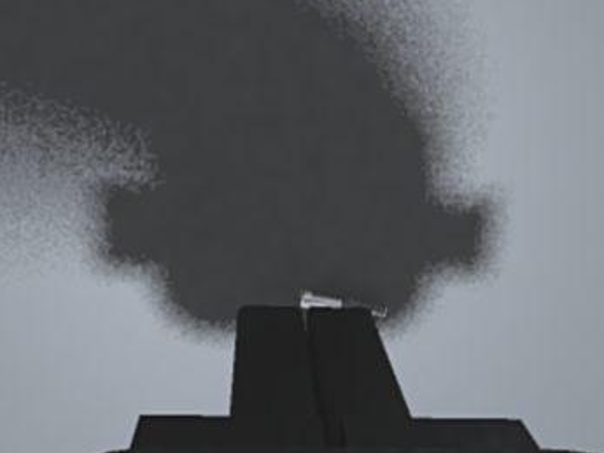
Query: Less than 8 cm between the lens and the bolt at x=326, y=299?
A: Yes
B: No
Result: B: No
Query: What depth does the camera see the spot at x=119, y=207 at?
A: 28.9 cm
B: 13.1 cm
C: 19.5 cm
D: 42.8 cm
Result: B: 13.1 cm
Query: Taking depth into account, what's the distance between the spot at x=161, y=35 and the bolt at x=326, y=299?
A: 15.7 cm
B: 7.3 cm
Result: B: 7.3 cm
